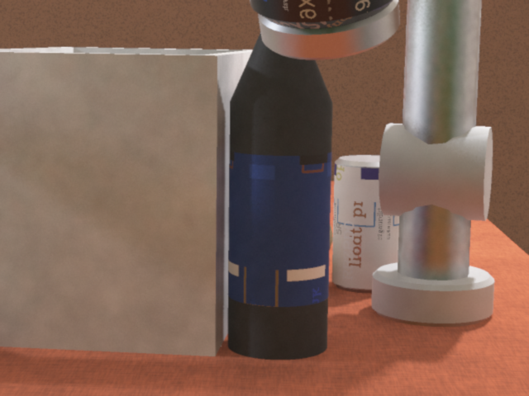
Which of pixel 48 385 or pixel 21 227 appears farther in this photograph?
pixel 21 227

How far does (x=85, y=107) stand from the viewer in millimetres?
796

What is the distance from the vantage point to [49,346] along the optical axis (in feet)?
2.71

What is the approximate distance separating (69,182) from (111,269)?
0.233 feet

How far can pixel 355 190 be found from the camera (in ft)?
3.29

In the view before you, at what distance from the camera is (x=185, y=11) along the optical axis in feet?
10.86

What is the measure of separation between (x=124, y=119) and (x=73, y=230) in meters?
0.09

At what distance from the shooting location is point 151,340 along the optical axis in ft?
2.68

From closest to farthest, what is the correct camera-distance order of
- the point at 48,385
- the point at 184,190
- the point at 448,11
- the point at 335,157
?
the point at 48,385 → the point at 184,190 → the point at 448,11 → the point at 335,157

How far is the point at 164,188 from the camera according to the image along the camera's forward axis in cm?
79.8

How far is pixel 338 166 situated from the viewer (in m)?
1.02

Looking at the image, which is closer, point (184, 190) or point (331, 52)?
point (331, 52)

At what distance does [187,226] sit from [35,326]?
139 millimetres

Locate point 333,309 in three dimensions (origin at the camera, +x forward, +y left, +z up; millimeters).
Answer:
(955, -60, -97)

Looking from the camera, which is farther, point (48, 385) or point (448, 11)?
point (448, 11)

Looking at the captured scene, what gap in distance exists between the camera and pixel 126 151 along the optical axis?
2.615 feet

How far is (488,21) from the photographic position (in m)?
3.28

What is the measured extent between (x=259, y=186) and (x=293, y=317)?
0.10m

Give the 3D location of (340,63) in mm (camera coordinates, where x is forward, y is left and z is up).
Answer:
(3313, -227, 406)

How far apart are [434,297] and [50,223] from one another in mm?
314

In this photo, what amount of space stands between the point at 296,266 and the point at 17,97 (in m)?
0.24

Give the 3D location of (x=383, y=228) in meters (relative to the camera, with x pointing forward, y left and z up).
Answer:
(1.006, -0.108, -0.027)

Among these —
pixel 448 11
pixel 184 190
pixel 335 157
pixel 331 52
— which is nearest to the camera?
pixel 331 52
